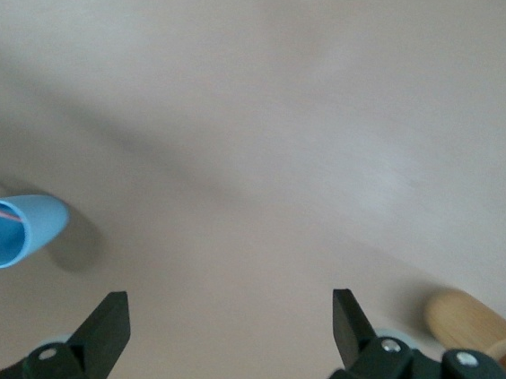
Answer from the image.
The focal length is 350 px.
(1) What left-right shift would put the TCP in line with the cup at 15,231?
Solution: 29.5 cm left
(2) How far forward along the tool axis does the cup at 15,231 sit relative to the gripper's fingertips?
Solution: 27.7 cm
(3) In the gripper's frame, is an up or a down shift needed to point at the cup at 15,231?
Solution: down
